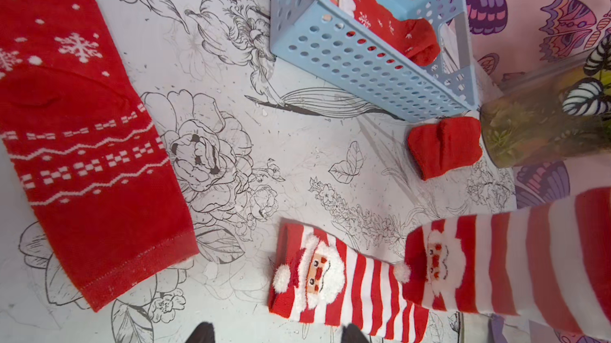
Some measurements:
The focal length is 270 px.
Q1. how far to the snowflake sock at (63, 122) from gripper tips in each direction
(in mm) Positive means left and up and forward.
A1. [+134, +44, +106]

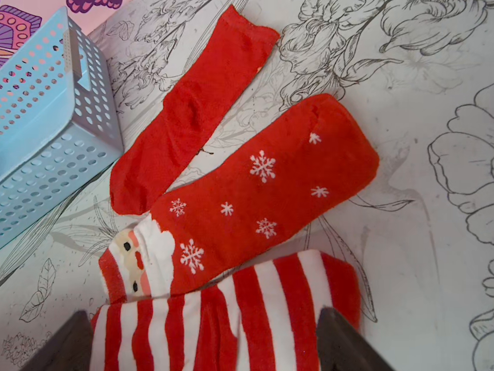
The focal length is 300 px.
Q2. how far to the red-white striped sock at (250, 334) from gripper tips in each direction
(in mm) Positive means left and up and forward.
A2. [-30, -92, +62]

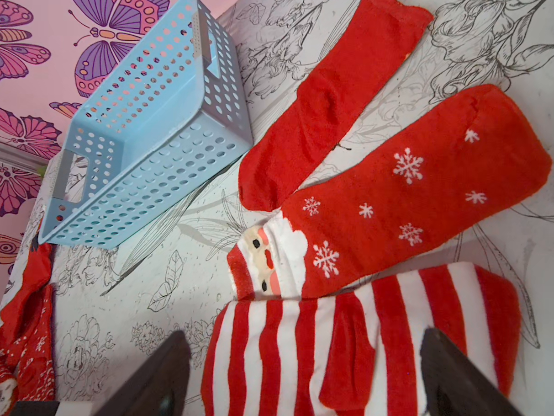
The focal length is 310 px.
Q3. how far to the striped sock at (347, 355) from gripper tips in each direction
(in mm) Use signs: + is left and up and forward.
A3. [-27, -96, +65]

